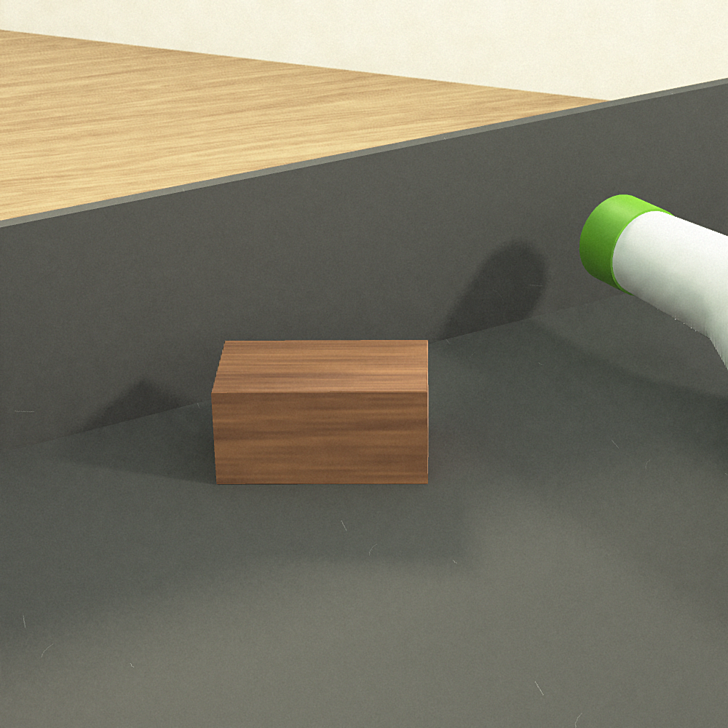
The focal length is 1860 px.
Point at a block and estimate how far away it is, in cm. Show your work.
Location: (322, 412)
Opposite edges: (212, 412), (428, 412)
Size in pixels = 428 - 212 = 216 px
Physical size ≈ 6.2 cm
Distance from the camera = focal length * physical size / size in pixels = 1860 * 6.2 / 216 = 53.4 cm
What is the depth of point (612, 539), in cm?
51.5
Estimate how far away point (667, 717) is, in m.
0.437
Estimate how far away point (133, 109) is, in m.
3.346
